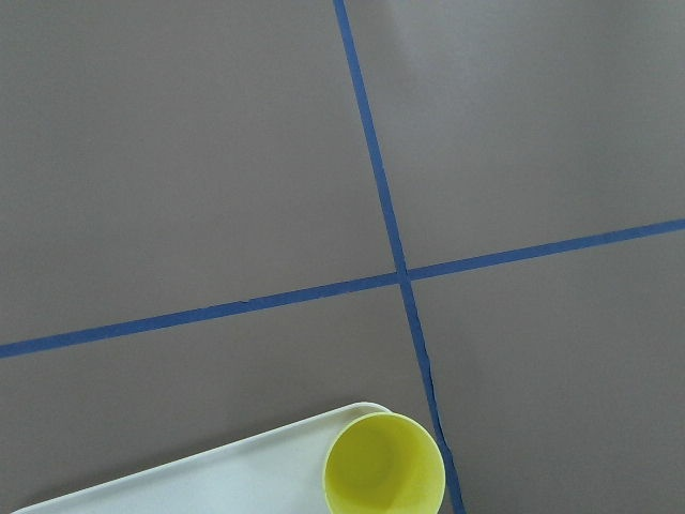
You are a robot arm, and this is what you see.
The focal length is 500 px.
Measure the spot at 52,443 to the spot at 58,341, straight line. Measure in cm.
7.4cm.

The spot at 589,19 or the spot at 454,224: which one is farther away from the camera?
The spot at 589,19.

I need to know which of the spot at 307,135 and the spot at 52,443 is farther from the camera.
The spot at 307,135.

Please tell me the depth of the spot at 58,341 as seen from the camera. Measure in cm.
37.8cm.

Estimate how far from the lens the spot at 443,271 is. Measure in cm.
42.9cm.

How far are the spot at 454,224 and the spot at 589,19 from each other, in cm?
27.6cm.

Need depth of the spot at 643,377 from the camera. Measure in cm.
42.8cm.

